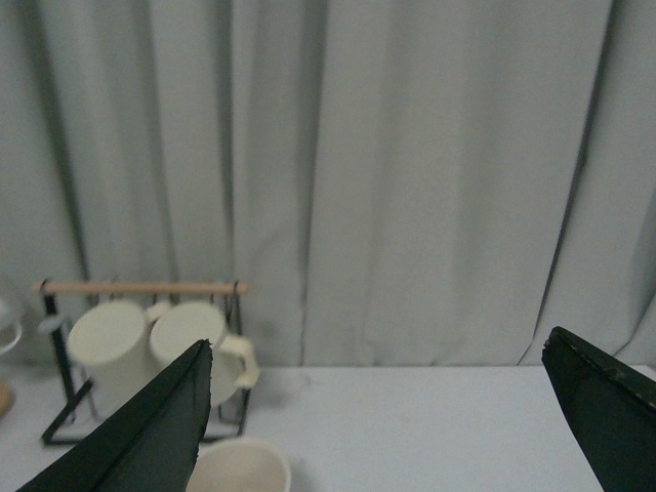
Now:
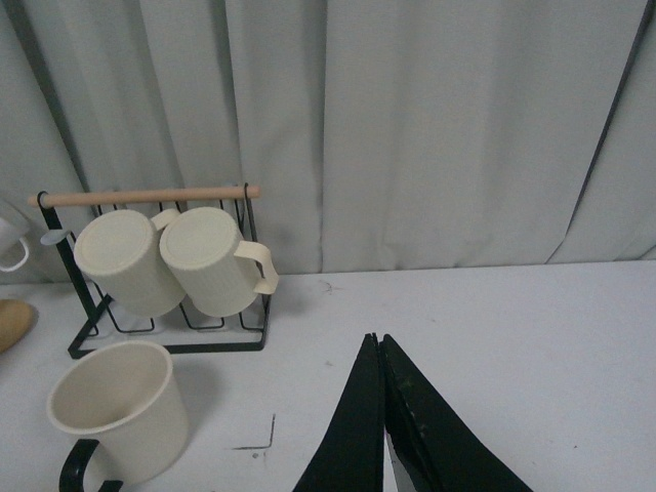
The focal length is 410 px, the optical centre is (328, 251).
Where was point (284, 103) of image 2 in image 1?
[275, 212]
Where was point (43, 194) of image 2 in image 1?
[47, 282]
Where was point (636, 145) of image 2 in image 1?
[586, 261]
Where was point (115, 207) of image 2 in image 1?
[112, 297]
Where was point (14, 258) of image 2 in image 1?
[4, 341]
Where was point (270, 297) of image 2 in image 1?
[249, 390]
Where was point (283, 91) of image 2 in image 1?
[275, 203]
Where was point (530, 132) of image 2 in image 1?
[493, 246]
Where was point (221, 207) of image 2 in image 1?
[212, 301]
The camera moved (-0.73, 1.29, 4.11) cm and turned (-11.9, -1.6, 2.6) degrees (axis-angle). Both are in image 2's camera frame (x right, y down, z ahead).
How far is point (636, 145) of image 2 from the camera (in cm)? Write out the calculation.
Match in image 1: (586, 261)
Lens distortion: small
With the camera's turn undone = (586, 261) rotated by (11.9, 1.6, -2.6) degrees = (606, 162)
Shift in x = 606 − 636 = -30 px
Pixels from centre = 606 − 328 = 278 px
Depth = (focal length × move right − pixels from centre × move ahead) / shift = (410 × (-0.73) − 278 × 4.11) / (-30) = (-299.3 − 1142.58) / (-30) = -1441.88 / (-30) = 48.1 cm
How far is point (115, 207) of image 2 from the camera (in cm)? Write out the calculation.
Match in image 1: (112, 297)
Lens distortion: small
With the camera's turn undone = (112, 297) rotated by (11.9, 1.6, -2.6) degrees = (128, 221)
Shift in y = 221 − 207 = 14 px
Pixels from centre = 221 − 251 = -30 px
Depth = (focal length × move down − pixels from centre × move ahead) / shift = (410 × 1.29 − (-30) × 4.11) / 14 = (528.9 − (-123.3)) / 14 = 652.2 / 14 = 46.6 cm
